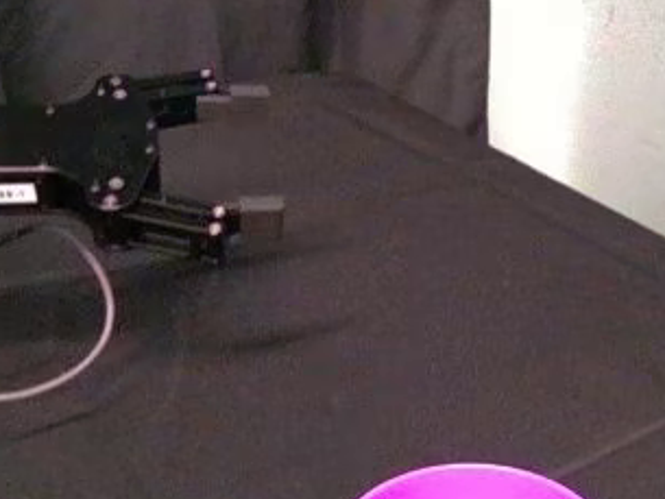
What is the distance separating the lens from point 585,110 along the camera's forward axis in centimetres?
100.0

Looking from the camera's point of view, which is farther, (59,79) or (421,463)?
(59,79)

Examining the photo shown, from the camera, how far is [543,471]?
0.346 m

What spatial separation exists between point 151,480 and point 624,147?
746 millimetres

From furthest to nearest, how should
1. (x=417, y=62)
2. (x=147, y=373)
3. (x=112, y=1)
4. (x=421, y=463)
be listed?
(x=417, y=62) > (x=112, y=1) > (x=147, y=373) > (x=421, y=463)

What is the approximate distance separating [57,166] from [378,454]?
7.02 inches

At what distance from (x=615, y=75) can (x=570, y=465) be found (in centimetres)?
68.3

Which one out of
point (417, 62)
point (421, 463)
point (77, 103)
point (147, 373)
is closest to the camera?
point (421, 463)

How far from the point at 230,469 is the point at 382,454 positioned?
0.065 metres

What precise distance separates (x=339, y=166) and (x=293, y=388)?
0.282m

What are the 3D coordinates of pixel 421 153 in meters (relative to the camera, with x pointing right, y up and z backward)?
(0.071, 0.074, -0.674)

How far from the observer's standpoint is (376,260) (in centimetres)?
52.2

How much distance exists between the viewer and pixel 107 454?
1.226ft

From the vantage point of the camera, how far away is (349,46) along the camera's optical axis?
3.032 ft

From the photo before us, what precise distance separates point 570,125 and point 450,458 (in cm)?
75.6

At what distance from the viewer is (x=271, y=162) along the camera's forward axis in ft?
2.193

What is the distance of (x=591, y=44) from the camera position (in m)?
0.962

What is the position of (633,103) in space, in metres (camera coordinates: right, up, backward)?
(0.327, 0.159, -0.917)

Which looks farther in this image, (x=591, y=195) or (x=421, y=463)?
(x=591, y=195)

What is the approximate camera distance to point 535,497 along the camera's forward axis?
15.5 cm

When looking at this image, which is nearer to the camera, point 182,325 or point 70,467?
point 70,467

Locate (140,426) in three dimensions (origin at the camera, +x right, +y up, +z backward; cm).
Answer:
(-8.5, -8.0, -38.9)

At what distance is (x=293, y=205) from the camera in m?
0.596
